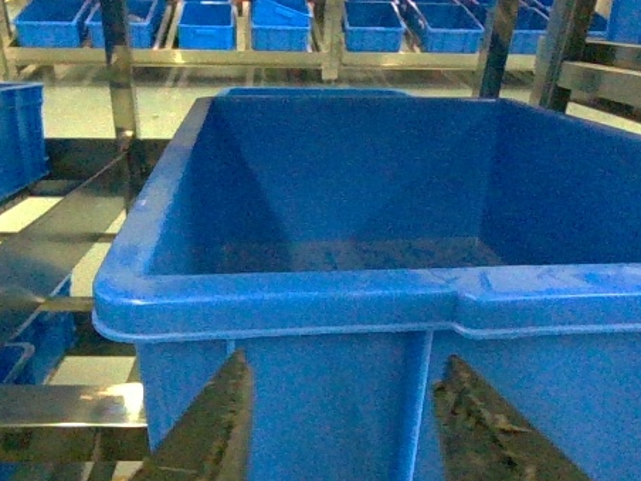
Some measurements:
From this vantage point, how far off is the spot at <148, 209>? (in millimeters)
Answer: 252 mm
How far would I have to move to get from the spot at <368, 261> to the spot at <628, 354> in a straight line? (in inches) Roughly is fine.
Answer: 17 in
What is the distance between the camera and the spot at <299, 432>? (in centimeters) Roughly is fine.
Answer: 21 cm
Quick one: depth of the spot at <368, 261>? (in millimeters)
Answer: 632 mm
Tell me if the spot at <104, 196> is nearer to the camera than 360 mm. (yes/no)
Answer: no
